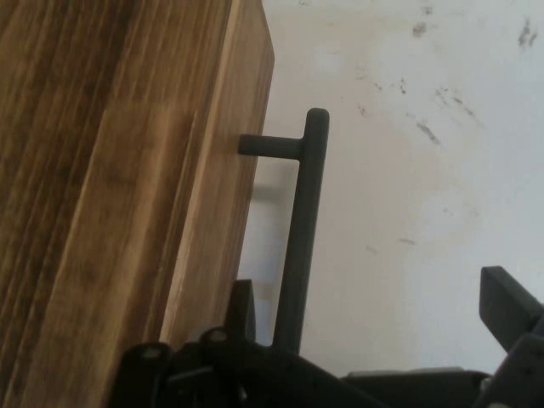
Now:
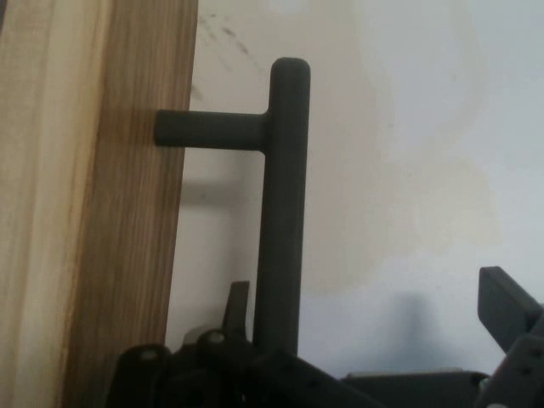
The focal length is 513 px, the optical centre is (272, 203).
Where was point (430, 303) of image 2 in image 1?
out of view
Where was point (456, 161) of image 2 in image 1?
out of view
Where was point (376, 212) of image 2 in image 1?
out of view
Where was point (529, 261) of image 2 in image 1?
out of view
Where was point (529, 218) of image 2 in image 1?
out of view
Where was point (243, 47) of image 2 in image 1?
[471, 111]
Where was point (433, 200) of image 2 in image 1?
out of view
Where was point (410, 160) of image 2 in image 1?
out of view
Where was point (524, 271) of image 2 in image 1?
out of view
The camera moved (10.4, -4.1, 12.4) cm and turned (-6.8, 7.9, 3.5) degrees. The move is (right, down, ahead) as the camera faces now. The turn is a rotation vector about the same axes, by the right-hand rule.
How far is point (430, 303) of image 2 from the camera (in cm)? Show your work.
Same point in image 1: out of view, so can't triangulate
Estimated depth ≈ 23.9 cm
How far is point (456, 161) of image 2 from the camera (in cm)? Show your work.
Same point in image 1: out of view, so can't triangulate
Estimated depth ≈ 25.4 cm
